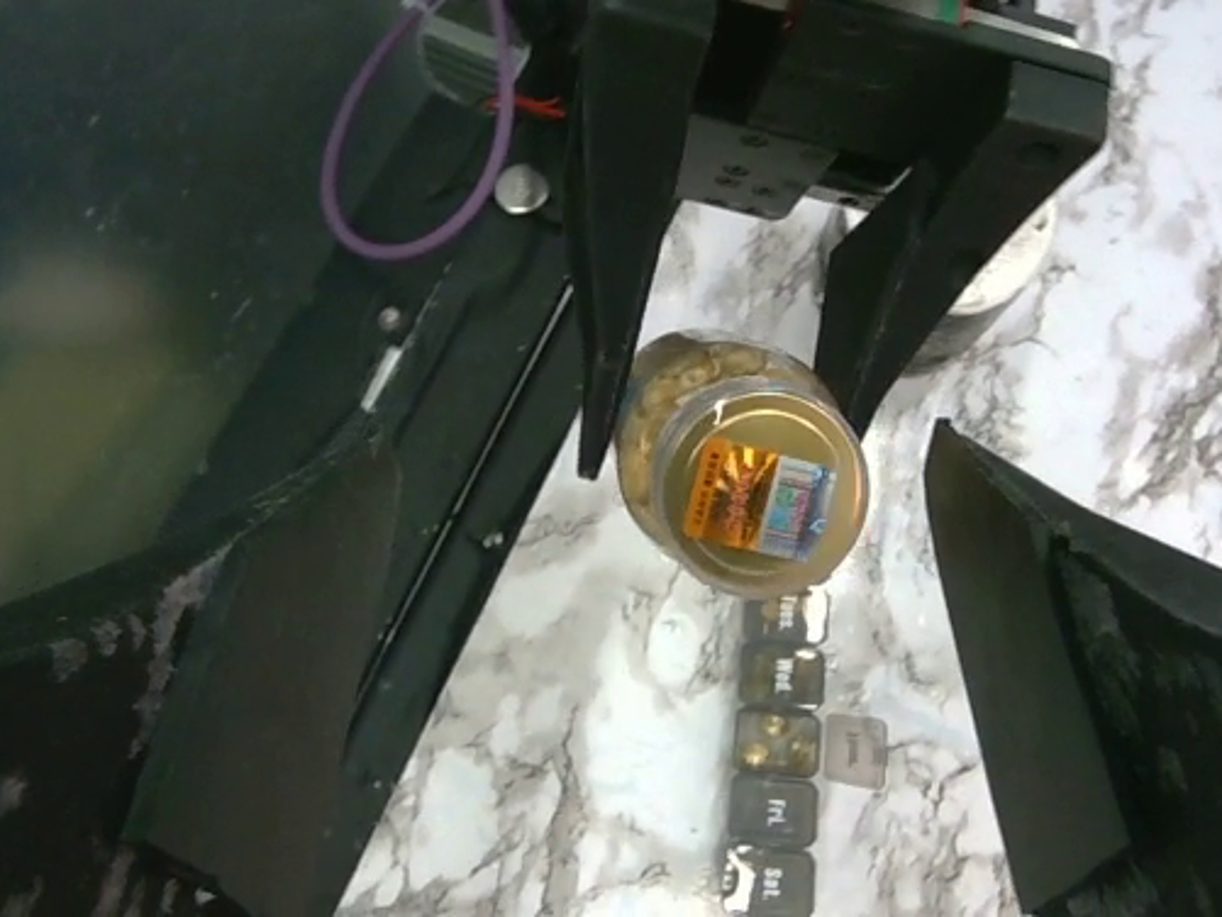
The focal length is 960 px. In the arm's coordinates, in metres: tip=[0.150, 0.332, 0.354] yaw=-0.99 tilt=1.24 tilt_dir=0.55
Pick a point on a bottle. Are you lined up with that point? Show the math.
Bottle: at (742, 471)
Spot straight below the gripper: (650, 496)
Offset right in the image ≈ 0.016 m
Offset up in the image ≈ 0.005 m
Image right, in the arm's axes = (cos(yaw), sin(yaw)) = (cos(-0.99), sin(-0.99)) = (0.549, -0.836)
Image up, in the arm's axes = (-sin(yaw), cos(yaw)) = (0.836, 0.549)
Move = offset right * image right + offset up * image up = 0.016 * (0.549, -0.836) + 0.005 * (0.836, 0.549) = (0.013, -0.011) m
New position = tip + move = (0.150, 0.332) + (0.013, -0.011) = (0.163, 0.321) m
Distance to move = sqrt(0.013^2 + (-0.011)^2) = 0.017 m
Lined up (within 0.02 m)? 0.017 < 0.02, so yes
